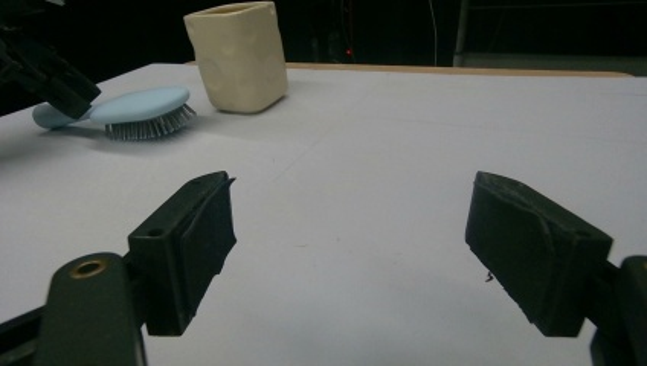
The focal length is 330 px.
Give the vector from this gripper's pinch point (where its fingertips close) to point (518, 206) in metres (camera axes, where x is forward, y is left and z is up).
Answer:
(-0.034, -0.038, 0.001)

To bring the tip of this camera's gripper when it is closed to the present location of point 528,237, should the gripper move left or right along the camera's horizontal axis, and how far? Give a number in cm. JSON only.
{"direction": "right", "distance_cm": 3.8}

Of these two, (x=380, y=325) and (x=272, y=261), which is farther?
(x=272, y=261)

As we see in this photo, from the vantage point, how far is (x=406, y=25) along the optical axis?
162.8 centimetres

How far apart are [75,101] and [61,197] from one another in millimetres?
122

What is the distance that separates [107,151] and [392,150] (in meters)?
0.292

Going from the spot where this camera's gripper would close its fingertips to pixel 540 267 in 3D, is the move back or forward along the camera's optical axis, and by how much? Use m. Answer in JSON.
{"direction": "back", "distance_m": 0.040}

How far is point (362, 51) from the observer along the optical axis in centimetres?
191.8

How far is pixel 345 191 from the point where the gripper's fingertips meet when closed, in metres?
0.128

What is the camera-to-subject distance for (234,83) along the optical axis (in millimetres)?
359

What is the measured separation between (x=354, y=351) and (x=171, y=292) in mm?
102

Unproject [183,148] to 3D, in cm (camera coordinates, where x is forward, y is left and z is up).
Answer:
(33.0, 13.9, 3.4)

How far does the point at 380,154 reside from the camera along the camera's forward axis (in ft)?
0.912

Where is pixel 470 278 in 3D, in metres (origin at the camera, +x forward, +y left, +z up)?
(0.167, -0.075, -0.048)

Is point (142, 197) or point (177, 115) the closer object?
point (142, 197)

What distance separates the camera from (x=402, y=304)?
16.0cm

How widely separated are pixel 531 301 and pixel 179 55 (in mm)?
1569

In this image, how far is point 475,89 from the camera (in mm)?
376

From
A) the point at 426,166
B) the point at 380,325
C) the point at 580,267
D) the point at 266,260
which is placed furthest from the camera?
the point at 426,166

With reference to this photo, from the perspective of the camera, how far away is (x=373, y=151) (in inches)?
11.12

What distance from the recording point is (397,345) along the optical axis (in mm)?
143

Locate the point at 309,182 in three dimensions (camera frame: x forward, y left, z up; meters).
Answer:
(0.255, 0.011, 0.000)

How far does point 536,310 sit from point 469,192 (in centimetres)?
15.8

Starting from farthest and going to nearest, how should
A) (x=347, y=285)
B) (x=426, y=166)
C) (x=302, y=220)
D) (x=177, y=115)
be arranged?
(x=177, y=115)
(x=426, y=166)
(x=302, y=220)
(x=347, y=285)

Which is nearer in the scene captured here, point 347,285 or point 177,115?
point 347,285

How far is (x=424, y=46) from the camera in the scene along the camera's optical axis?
1.619 metres

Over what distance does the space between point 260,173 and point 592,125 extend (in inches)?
11.10
